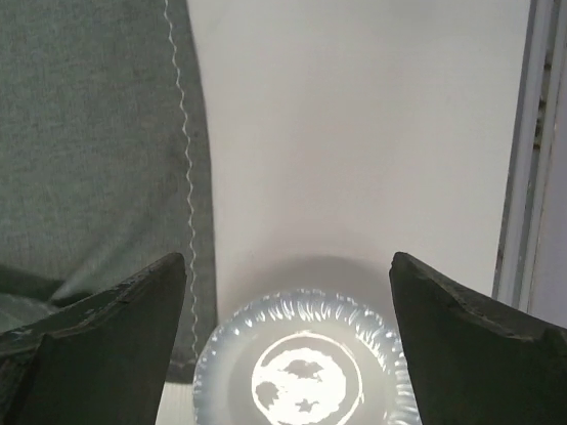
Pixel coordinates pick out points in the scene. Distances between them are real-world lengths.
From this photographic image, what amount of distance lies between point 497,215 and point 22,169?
18.65 inches

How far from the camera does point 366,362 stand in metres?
0.38

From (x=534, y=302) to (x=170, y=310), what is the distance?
1.402ft

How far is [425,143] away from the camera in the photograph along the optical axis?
0.39 metres

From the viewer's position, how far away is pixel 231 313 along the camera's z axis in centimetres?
39.8

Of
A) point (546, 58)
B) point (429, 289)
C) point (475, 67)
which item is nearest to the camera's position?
point (429, 289)

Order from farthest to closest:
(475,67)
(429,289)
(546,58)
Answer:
(546,58), (475,67), (429,289)

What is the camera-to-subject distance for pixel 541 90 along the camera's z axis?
1.383 feet

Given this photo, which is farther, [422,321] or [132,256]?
[132,256]

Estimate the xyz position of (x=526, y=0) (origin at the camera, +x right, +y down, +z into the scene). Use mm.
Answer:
(235, -205, 379)

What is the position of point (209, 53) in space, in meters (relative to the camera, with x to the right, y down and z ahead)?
(-0.072, -0.155, 0.391)

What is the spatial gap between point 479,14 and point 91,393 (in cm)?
44.1

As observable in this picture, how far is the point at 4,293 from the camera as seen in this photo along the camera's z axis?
1.328 ft

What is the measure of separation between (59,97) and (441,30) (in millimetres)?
380

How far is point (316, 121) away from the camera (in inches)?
15.31

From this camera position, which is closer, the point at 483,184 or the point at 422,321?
the point at 422,321

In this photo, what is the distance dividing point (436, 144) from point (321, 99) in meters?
0.12

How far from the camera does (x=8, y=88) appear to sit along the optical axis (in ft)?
1.31

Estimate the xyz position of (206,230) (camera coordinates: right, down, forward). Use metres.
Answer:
(-0.076, 0.018, 0.396)

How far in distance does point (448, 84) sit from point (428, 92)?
0.070 feet

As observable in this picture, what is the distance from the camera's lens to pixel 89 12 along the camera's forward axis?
393 millimetres

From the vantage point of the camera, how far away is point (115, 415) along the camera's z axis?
8.9 centimetres

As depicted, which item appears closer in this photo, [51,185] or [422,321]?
[422,321]
